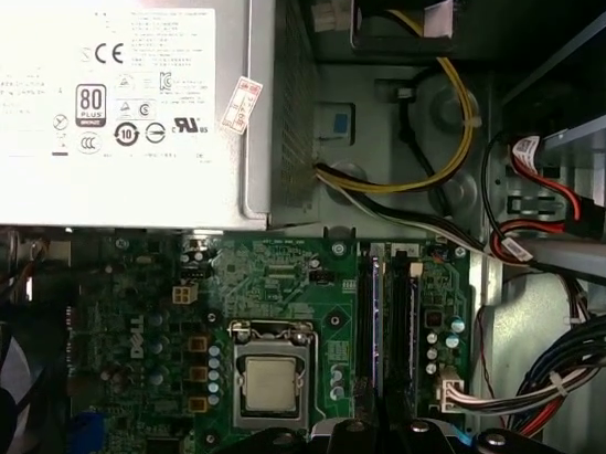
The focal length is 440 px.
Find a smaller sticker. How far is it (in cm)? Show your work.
Position in the image: (246, 93)
Edge pixels: (232, 129), (251, 80)
Size in pixels = √((251 - 232)² + (129 - 80)²) = 53 px
True size ≈ 1.5 cm
Depth = focal length · true size / size in pixels = 440 · 1.5 / 53 = 12.5 cm
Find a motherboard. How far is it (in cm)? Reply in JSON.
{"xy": [210, 340], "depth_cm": 26.5}
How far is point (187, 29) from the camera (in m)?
0.121
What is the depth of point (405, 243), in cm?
26.4
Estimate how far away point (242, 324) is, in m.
0.263
